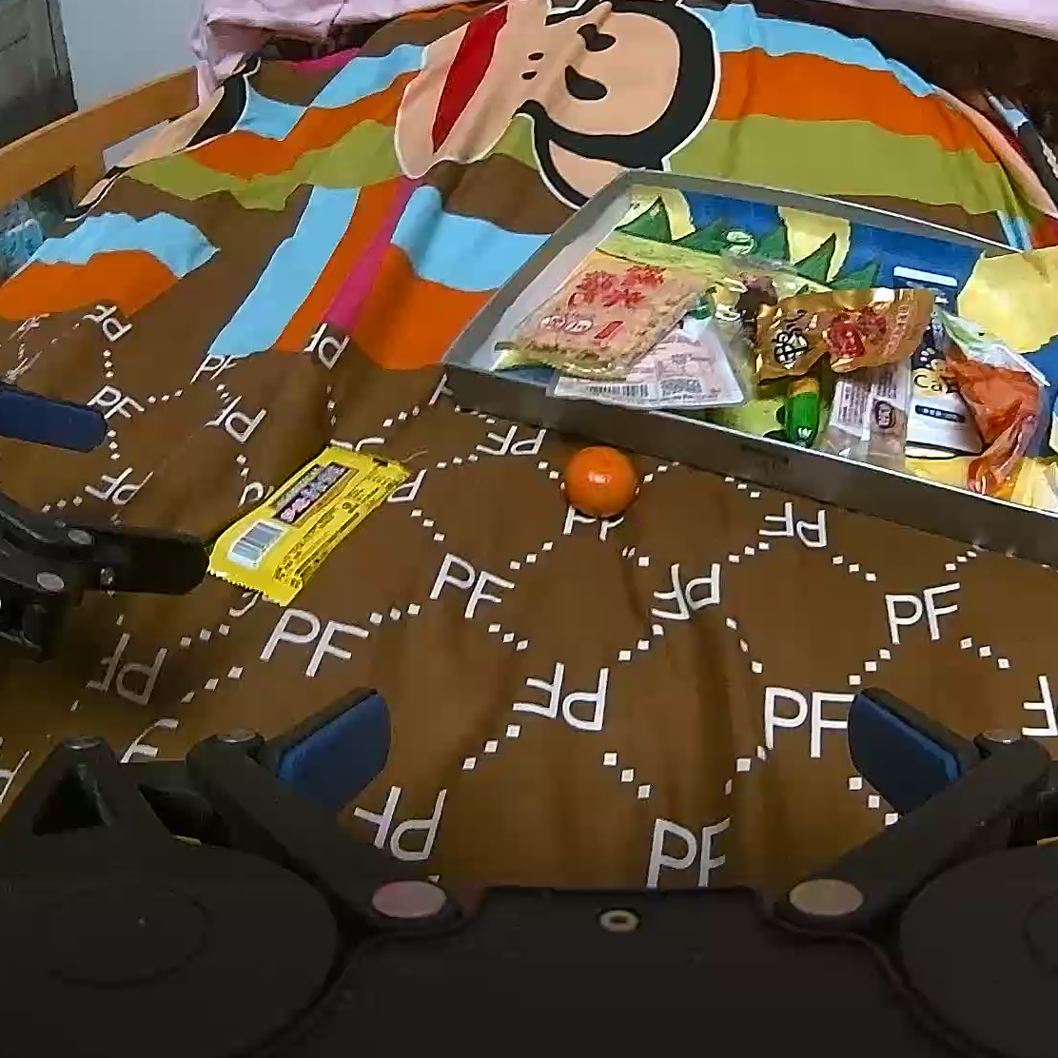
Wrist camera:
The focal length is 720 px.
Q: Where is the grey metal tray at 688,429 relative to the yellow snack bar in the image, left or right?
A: right
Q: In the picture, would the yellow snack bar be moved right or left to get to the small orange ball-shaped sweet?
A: right
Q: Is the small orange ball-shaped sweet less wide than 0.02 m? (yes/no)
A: no
